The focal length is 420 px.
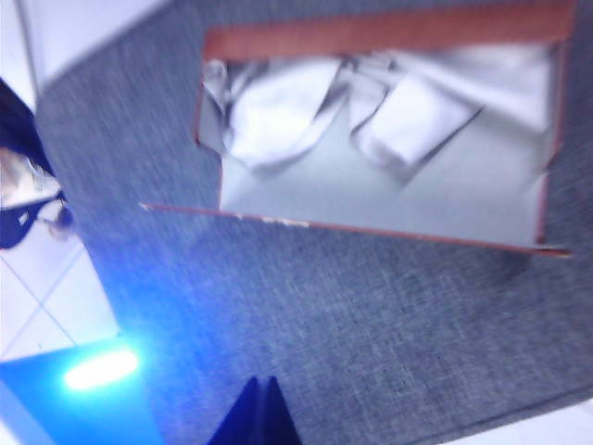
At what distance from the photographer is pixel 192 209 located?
0.240 metres

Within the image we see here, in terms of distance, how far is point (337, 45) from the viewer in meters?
0.185

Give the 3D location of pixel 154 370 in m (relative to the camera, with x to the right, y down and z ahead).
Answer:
(-0.083, 0.084, 0.239)

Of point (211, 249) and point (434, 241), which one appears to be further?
point (211, 249)

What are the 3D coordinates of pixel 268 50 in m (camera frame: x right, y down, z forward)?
(-0.016, -0.079, 0.197)

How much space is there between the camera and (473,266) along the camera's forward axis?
19.2 centimetres

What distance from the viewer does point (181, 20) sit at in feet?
0.802

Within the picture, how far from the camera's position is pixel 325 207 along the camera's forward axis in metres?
0.213

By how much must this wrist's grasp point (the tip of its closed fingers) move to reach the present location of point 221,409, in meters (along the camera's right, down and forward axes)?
(-0.034, 0.064, 0.132)

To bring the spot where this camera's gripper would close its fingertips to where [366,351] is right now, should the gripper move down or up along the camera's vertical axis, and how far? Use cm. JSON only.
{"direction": "down", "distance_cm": 2.7}

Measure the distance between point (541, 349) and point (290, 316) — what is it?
0.381 ft

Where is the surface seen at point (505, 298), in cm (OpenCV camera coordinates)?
(9.1, 3.5, 18.9)

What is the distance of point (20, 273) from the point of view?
1126 millimetres

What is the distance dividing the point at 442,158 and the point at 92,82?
0.209 metres

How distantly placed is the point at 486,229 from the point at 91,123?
229 mm

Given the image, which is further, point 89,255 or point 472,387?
point 89,255

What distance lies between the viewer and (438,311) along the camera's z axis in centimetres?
19.7

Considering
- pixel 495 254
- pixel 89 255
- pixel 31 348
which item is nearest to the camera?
pixel 495 254

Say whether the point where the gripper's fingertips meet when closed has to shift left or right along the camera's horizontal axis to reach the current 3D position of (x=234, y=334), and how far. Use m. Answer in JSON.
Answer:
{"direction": "left", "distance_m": 0.027}

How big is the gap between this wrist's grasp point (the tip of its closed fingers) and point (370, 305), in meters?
0.119

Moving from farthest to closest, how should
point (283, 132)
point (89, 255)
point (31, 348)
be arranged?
point (31, 348) → point (89, 255) → point (283, 132)

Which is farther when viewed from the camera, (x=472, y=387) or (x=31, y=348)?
(x=31, y=348)

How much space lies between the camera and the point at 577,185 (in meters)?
0.180

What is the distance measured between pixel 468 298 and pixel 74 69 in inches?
10.18

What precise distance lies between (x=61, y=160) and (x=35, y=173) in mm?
758

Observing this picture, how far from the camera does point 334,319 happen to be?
213mm

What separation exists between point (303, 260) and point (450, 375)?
8.8cm
